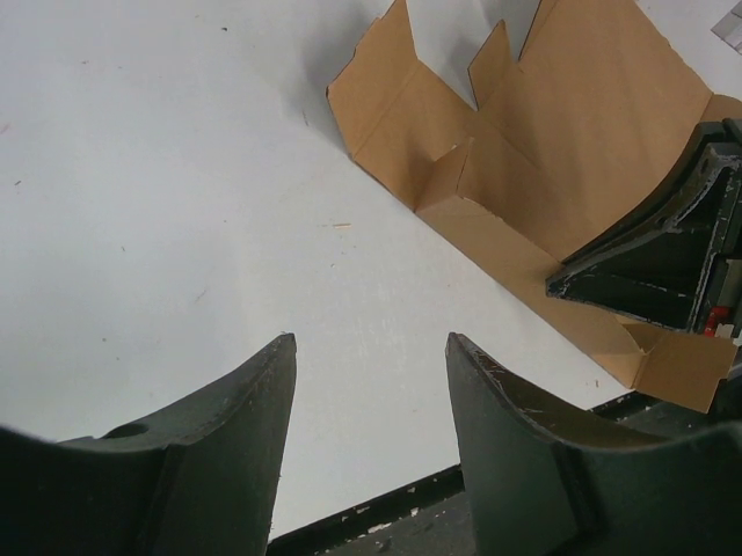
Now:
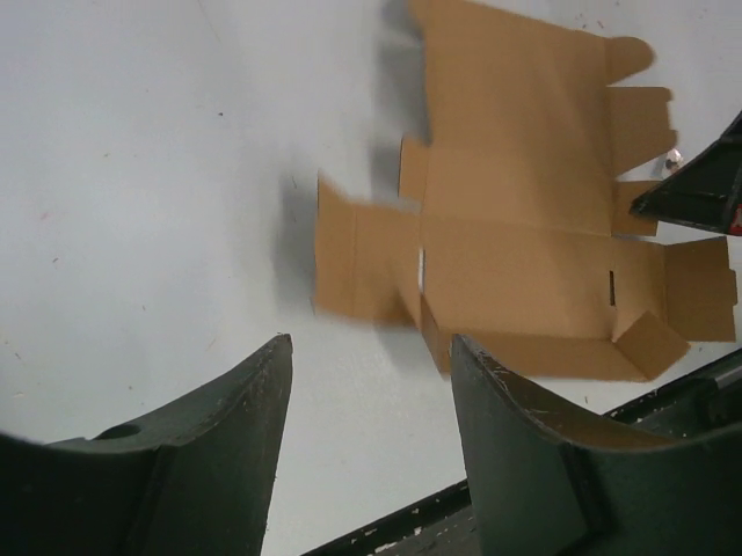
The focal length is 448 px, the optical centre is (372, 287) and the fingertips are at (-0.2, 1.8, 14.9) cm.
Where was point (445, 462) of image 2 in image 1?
[447, 440]
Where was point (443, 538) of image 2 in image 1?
[440, 520]
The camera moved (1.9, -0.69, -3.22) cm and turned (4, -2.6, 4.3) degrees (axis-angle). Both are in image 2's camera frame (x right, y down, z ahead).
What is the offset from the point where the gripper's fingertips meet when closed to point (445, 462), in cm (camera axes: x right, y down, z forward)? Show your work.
Match in image 1: (447, 440)
Lens distortion: small
Without the rotation = (447, 440) rotated by (-4, 2.6, -4.3) degrees = (483, 470)
Shift in x = 483 − 445 = 38 px
Pixels from centre = 483 − 372 = 111 px
Depth = (focal length × move right − pixels from centre × move ahead) ÷ shift = (448 × 1.9 − 111 × (-3.22)) ÷ 38 = (851.2 − (-357.42)) ÷ 38 = 1208.62 ÷ 38 = 31.8 cm
Right of the camera = (x − centre x) × depth ÷ focal length = (445 − 372) × 31.8 ÷ 448 = 5.2 cm
Down from the camera = (y − centre y) × depth ÷ focal length = (462 − 287) × 31.8 ÷ 448 = 12.4 cm
From the fingertips = (right, down, depth) − fingertips = (5.2, 12.4, 31.8) − (-0.2, 1.8, 14.9) = (5.4, 10.6, 16.9) cm
Would the fingertips close on that exact spot? no
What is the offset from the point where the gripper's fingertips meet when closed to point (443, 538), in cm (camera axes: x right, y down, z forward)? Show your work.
Match in image 1: (440, 520)
Lens distortion: small
Without the rotation = (440, 520) rotated by (-4, 2.6, -4.3) degrees = (484, 557)
Shift in x = 484 − 443 = 41 px
Pixels from centre = 484 − 372 = 112 px
Depth = (focal length × move right − pixels from centre × move ahead) ÷ shift = (448 × 1.9 − 112 × (-3.22)) ÷ 41 = (851.2 − (-360.64)) ÷ 41 = 1211.84 ÷ 41 = 29.6 cm
Right of the camera ≈ 4.8 cm
Down from the camera ≈ 16.8 cm
From the fingertips = (right, down, depth) − fingertips = (4.8, 16.8, 29.6) − (-0.2, 1.8, 14.9) = (5.0, 15.0, 14.7) cm
Would the fingertips close on that exact spot? no
